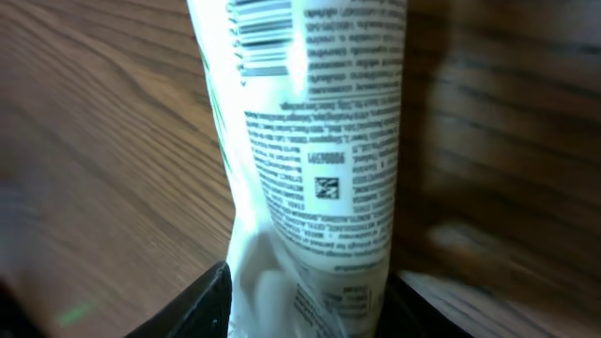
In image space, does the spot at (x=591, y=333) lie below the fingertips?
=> yes
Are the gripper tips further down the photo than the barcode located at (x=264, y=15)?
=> yes
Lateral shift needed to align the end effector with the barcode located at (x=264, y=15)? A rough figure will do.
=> left by 6 mm
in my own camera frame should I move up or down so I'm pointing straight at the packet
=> up
